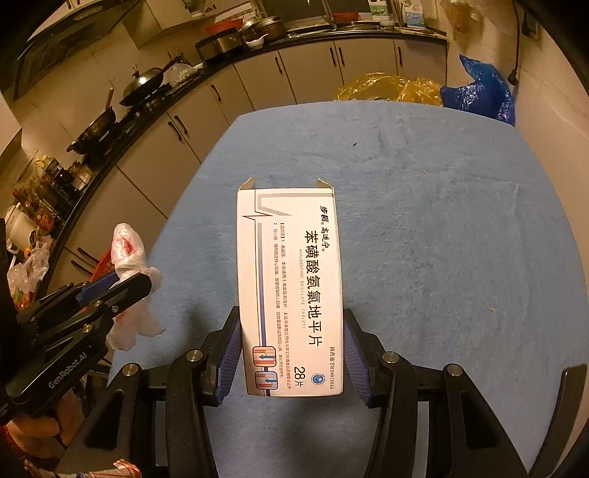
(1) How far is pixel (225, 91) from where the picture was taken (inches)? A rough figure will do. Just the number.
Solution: 46
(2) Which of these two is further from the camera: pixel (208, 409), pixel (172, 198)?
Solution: pixel (172, 198)
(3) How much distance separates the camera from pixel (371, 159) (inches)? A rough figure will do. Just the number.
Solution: 12
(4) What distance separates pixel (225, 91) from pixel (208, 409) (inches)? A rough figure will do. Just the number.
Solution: 64
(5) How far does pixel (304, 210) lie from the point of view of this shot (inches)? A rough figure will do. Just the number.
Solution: 4
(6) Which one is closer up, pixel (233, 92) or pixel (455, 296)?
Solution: pixel (455, 296)
